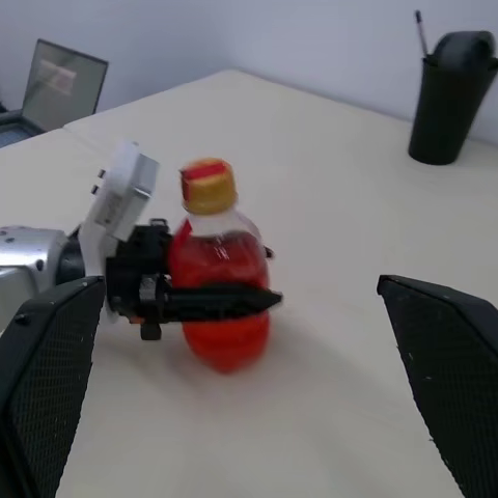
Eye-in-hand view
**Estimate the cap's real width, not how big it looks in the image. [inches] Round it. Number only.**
1

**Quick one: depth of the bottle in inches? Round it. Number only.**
9

